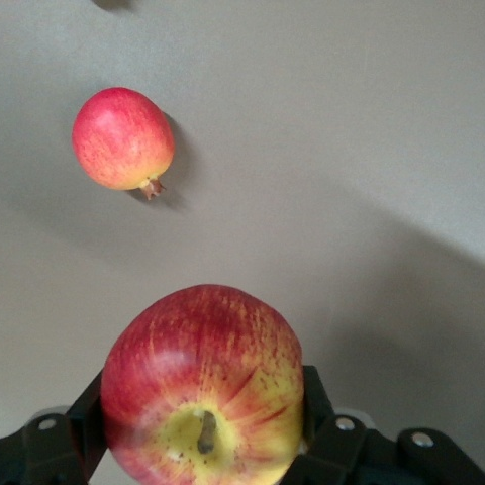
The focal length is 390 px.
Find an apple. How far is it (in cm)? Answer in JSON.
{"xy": [202, 381], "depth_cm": 12.0}
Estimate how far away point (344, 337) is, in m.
0.37
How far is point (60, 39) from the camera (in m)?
0.34
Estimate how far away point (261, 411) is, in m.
0.12
